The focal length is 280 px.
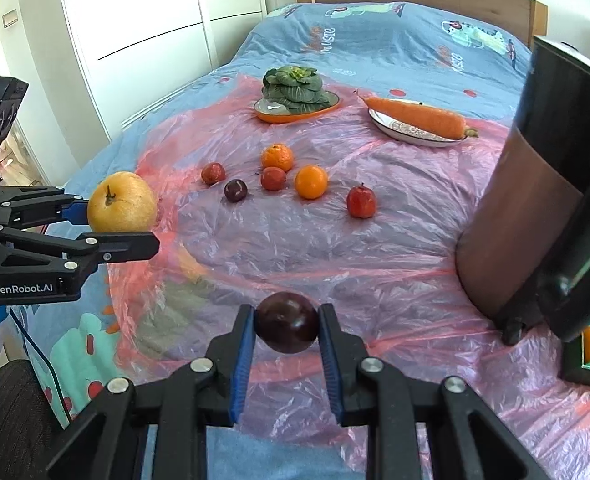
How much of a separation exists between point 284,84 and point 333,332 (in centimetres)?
48.2

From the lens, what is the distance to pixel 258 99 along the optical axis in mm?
570

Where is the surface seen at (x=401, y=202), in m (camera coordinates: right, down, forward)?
(0.122, -0.043, 0.303)

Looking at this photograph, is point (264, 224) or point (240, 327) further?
point (264, 224)

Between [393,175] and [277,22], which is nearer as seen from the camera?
[393,175]

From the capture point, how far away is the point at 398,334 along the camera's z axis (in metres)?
0.21

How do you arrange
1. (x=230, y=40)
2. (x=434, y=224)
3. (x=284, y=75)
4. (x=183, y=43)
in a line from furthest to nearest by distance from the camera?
1. (x=230, y=40)
2. (x=183, y=43)
3. (x=284, y=75)
4. (x=434, y=224)

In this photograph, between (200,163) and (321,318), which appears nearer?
(321,318)

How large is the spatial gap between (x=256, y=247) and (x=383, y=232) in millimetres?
133

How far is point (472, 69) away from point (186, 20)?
1.26m

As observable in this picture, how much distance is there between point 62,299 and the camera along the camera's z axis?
0.09 m

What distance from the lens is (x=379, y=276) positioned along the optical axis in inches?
9.76

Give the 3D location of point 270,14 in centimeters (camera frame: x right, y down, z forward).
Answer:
(-11.0, -113.9, 107.5)

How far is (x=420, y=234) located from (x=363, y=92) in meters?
0.37

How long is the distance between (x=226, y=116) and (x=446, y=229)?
1.495 feet

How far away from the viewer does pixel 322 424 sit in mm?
169

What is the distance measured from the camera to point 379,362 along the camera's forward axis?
0.08 m

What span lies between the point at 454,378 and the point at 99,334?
0.31 metres

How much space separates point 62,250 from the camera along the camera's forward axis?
0.346 feet

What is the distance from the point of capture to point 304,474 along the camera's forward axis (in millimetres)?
145

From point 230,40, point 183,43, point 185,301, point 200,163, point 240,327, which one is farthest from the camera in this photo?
point 230,40

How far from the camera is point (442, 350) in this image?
19.1cm

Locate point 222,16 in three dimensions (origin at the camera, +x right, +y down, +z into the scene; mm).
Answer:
(-387, -1236, 1144)
